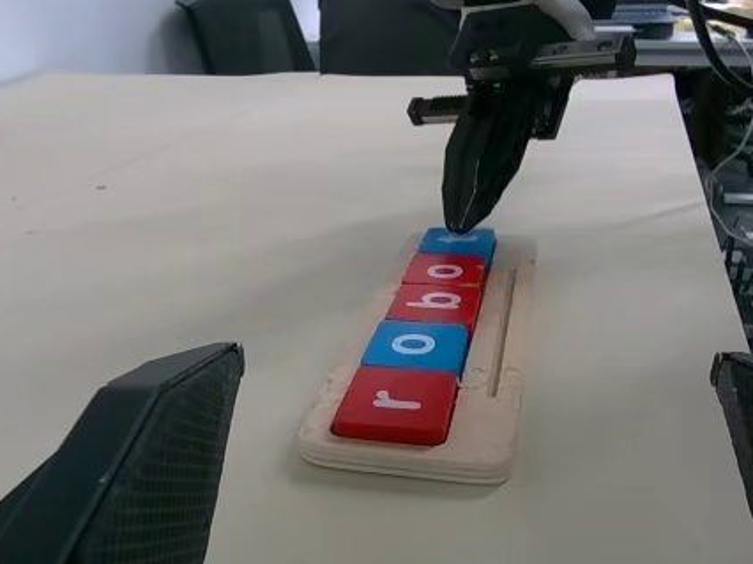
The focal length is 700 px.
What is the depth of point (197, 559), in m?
0.083
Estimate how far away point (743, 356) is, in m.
0.098
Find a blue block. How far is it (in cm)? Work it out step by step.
Location: (414, 345)
Edges: (372, 341), (465, 350)
Size in the image = √((465 - 372)² + (350 - 341)²) = 93 px
Real size ≈ 3.1 cm
Depth = focal length × real size / size in the image = 700 × 3.1 / 93 = 23.3 cm
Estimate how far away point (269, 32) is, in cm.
103.1
